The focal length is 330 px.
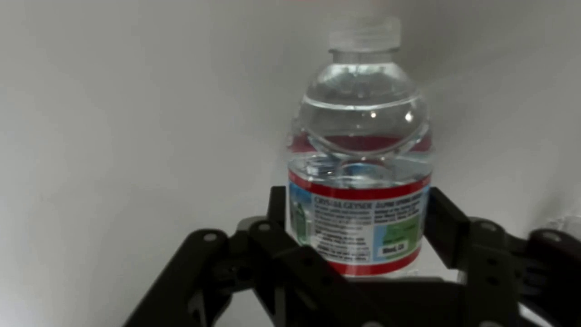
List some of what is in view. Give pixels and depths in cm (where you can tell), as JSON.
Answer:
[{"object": "red-banded label", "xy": [354, 227], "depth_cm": 13.3}, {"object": "cap", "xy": [365, 33]}]

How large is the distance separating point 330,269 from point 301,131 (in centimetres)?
6.4

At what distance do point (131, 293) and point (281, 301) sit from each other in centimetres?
17.6

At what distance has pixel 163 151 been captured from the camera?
191 millimetres

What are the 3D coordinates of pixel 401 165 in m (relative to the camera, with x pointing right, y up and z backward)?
(0.042, 0.000, -0.129)

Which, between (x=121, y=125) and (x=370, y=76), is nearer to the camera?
(x=370, y=76)

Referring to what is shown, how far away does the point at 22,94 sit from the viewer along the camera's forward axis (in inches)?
7.15

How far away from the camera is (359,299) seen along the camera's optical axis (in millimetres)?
77

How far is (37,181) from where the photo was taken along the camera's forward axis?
0.20 m

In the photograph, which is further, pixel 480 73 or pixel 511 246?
pixel 480 73

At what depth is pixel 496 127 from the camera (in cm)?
17.7

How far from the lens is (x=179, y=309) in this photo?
3.26 inches

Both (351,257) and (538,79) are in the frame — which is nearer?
(351,257)

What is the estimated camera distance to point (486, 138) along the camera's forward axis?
17.9 cm

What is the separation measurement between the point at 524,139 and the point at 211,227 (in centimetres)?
18.5

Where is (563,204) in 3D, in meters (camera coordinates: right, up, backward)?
(0.156, -0.022, -0.192)

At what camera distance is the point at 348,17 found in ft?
0.52

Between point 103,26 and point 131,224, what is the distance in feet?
0.38
